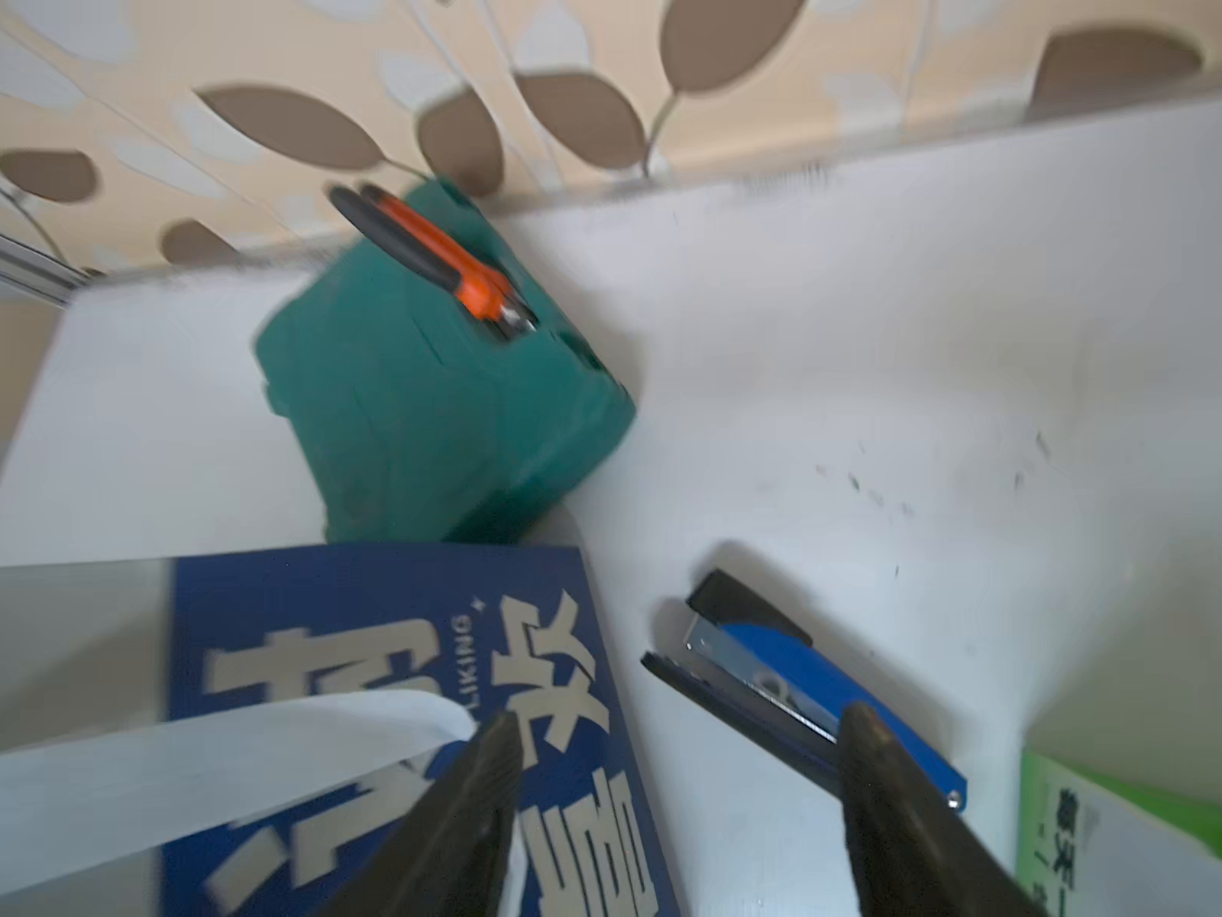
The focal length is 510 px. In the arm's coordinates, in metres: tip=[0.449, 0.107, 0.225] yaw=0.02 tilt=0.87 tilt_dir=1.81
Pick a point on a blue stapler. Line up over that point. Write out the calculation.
Blue stapler: pixel (749, 666)
Spot straight below the gripper: (758, 695)
Error right in the picture ≈ -0.004 m
Error up in the picture ≈ 0.012 m
Picture right, in the arm's axes = (cos(yaw), sin(yaw)) = (cos(0.02), sin(0.02)) = (1.000, 0.020)
Picture up, in the arm's axes = (-sin(yaw), cos(yaw)) = (-0.020, 1.000)
Move = error right · picture right + error up · picture up = -0.004 · (1.000, 0.020) + 0.012 · (-0.020, 1.000) = (-0.004, 0.012) m
Target = tip + move = (0.449, 0.107) + (-0.004, 0.012) = (0.445, 0.119) m
Distance to move = √((-0.004)² + 0.012²) = 0.013 m
Lined up already (within 0.02 m)? 0.013 < 0.02, so yes
